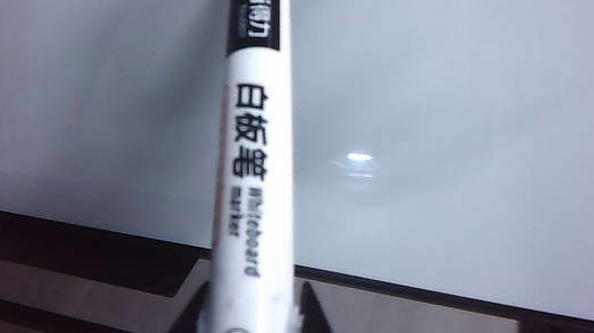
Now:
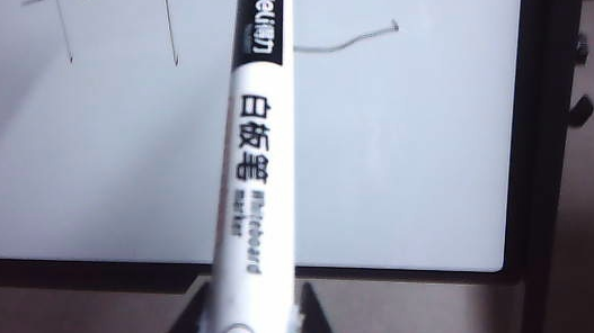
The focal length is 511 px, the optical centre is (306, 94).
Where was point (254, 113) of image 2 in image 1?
moved
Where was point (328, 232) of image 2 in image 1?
[394, 251]
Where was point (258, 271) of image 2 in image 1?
moved
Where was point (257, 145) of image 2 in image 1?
moved
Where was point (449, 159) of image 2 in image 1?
out of view
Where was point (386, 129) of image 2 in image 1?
[539, 132]
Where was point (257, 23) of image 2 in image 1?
moved
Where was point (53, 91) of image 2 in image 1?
out of view
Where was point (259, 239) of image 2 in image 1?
moved
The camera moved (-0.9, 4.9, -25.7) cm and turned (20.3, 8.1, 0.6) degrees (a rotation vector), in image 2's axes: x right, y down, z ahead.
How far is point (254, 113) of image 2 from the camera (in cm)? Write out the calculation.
Same point in image 1: it moved, so can't triangulate
Depth by eye ≈ 10.6 cm
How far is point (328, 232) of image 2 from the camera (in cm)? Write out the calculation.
Same point in image 1: (394, 251)
Lens distortion: small
Without the rotation = (394, 251) rotated by (-20.3, -8.1, -0.6) degrees = (333, 479)
Parallax in y = 479 − 232 = 247 px
Pixels from centre = 479 − 94 = 385 px
Depth = (focal length × move down − pixels from centre × move ahead) / parallax = (511 × 4.9 − 385 × (-25.7)) / 247 = (2503.9 − (-9894.5)) / 247 = 12398.4 / 247 = 50.2 cm
